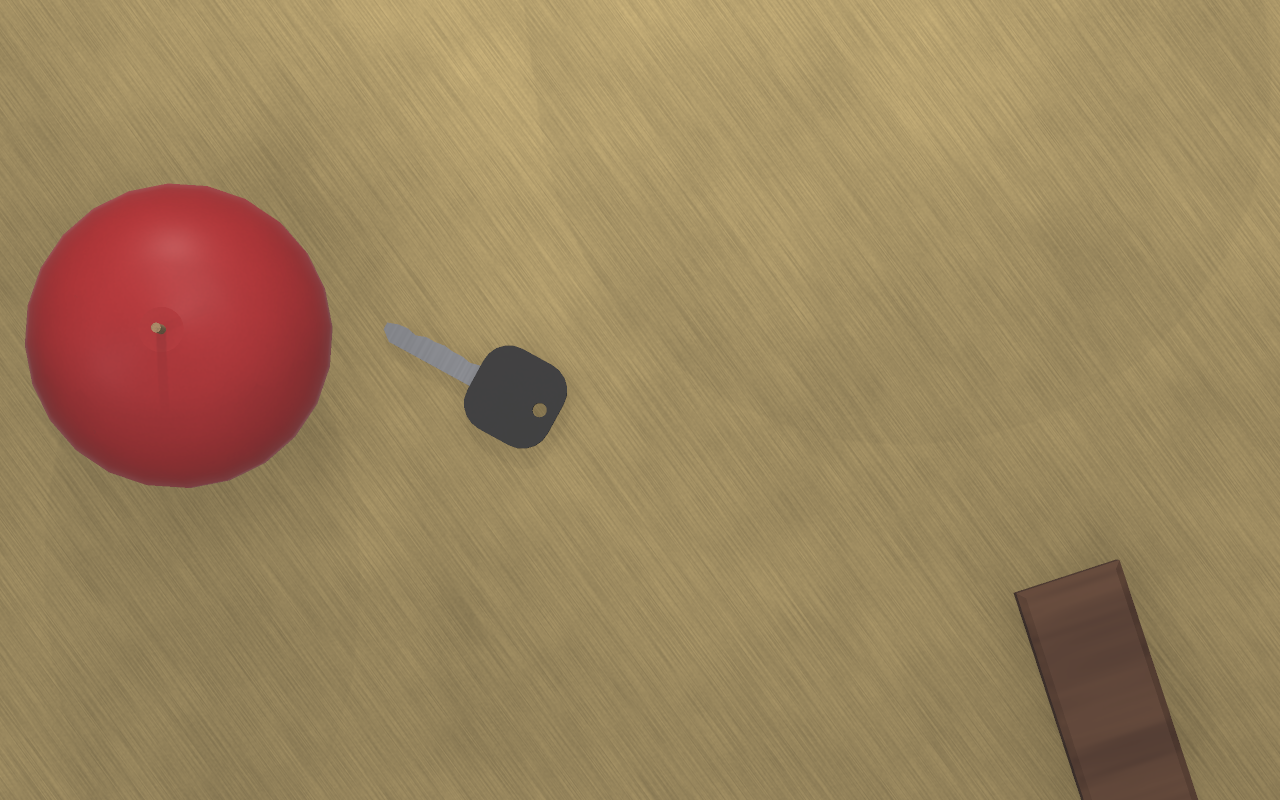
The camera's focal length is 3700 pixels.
Along the viewing direction, how far away is pixel column 1164, row 133? Round it. Answer in a sentence. Answer: Pixel column 1164, row 133 sits about 41 inches away.
Work out how far the key @ column 496, row 387 is from the camera's viewpoint. Round it. Answer in a sentence. Answer: I'd say 41 inches.
How far from the camera would you say pixel column 1172, row 790 is? Round it. Tell me briefly. Answer: Somewhere near 40 inches.
Work out how far pixel column 391, row 330 is from the camera's viewpoint. Round it. Answer in a sentence. Answer: I'd estimate 41 inches.
How far do you reckon the key @ column 496, row 387 is from pixel column 73, row 674? Round it. Answer in a sentence. Answer: The distance is about 6 inches.
